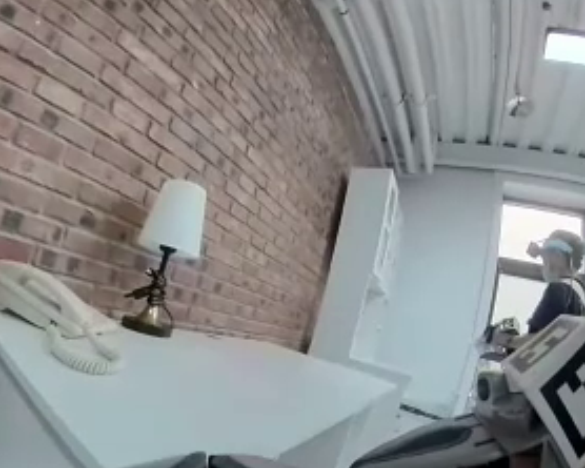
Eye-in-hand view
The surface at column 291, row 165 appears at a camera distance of 153.8 centimetres.
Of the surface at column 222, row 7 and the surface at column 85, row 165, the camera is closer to the surface at column 85, row 165.
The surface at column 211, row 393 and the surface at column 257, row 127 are 109.0 centimetres apart.
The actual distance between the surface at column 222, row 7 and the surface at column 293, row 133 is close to 64.1 centimetres.
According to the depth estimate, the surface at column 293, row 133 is 153.1 centimetres from the camera.
